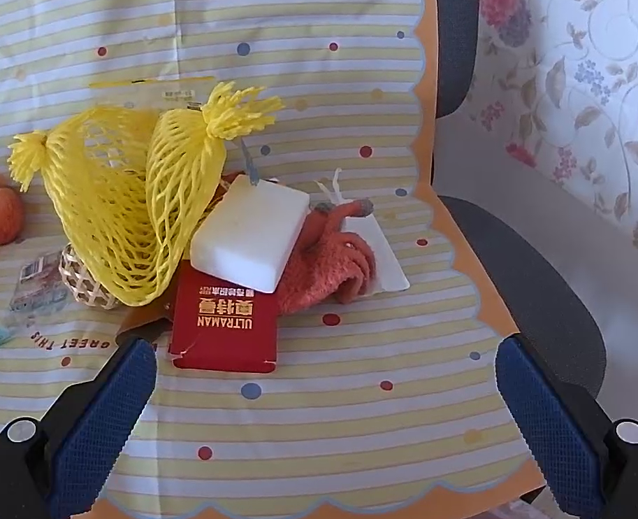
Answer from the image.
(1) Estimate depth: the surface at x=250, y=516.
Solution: Maybe 246 millimetres.
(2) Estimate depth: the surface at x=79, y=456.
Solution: Maybe 70 millimetres.
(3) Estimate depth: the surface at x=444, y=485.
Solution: Maybe 260 millimetres.
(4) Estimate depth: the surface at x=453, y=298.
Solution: Maybe 382 millimetres.
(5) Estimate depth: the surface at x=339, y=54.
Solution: Maybe 441 millimetres.
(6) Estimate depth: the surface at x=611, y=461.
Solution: Maybe 61 millimetres.
